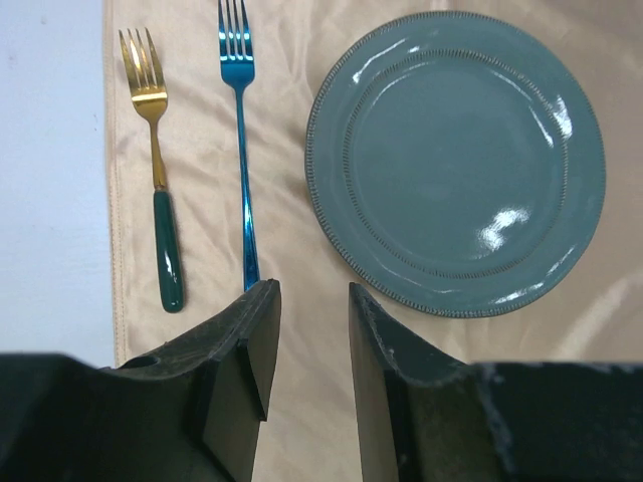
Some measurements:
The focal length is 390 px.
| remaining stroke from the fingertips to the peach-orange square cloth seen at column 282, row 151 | 0.144 m |
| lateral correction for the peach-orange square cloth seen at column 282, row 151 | Left: 0.028 m |
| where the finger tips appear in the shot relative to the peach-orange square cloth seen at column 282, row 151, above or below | Below |
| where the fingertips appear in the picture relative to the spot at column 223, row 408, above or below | Above |
